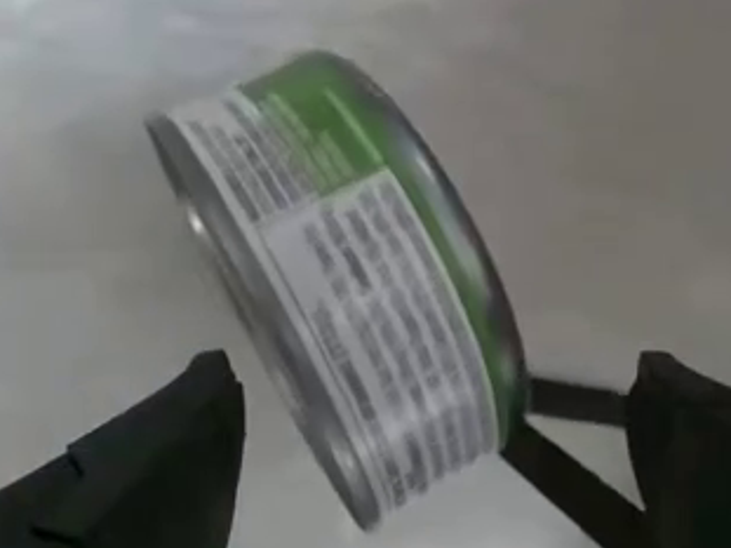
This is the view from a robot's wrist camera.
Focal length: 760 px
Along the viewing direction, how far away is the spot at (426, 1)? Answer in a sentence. The spot at (426, 1) sits 17.7 centimetres from the camera.
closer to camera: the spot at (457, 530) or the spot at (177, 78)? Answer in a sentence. Of the two, the spot at (457, 530) and the spot at (177, 78), the one nearest the camera is the spot at (177, 78).
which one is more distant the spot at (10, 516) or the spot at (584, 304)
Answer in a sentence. Of the spot at (10, 516) and the spot at (584, 304), the camera is farther from the spot at (584, 304).
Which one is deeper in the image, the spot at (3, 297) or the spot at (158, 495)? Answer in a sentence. Given the spot at (158, 495) and the spot at (3, 297), the farther one from the lens is the spot at (3, 297).
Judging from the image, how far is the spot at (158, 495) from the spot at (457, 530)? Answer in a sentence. The 3D distance between the spot at (158, 495) and the spot at (457, 530) comes to 16.7 centimetres.
